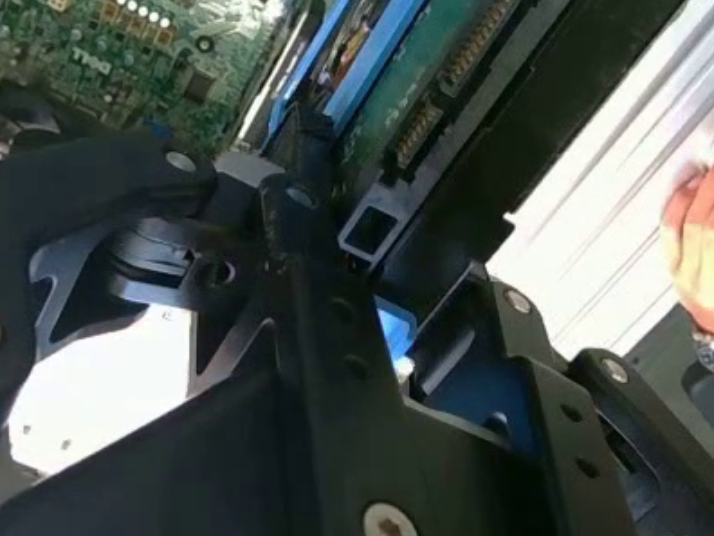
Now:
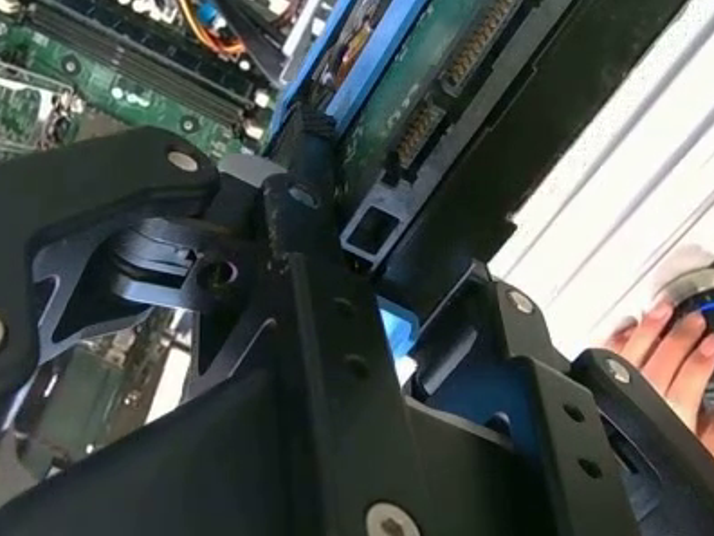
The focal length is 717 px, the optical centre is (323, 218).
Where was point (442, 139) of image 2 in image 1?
moved
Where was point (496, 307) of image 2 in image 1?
on the gripper
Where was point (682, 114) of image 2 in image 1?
out of view
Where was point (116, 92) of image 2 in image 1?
out of view
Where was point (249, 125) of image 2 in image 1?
out of view
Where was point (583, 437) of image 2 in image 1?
on the gripper
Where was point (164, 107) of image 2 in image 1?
out of view
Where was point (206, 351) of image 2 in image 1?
on the gripper
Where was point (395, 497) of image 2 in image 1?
on the gripper
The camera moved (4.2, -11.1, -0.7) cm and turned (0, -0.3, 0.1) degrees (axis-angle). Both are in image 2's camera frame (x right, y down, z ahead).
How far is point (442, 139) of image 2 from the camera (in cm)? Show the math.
In image 1: it moved, so can't triangulate
Estimated depth ≈ 12.1 cm
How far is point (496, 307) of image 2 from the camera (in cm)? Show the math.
In image 1: it moves with the camera, so can't triangulate
Estimated depth ≈ 12.4 cm
